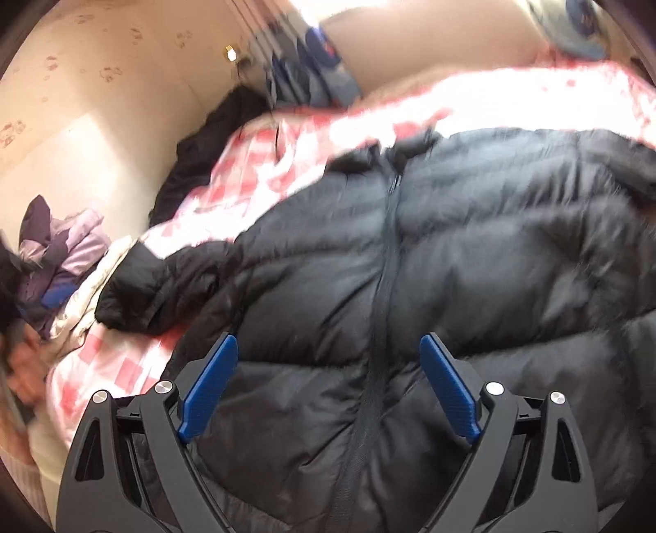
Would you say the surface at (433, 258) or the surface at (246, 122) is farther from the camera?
the surface at (246, 122)

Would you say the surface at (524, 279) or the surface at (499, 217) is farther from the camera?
the surface at (499, 217)

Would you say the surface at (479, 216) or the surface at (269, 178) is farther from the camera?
the surface at (269, 178)

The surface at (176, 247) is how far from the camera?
0.497 metres

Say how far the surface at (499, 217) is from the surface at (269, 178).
0.570 metres

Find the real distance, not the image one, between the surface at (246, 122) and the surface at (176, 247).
0.567 metres

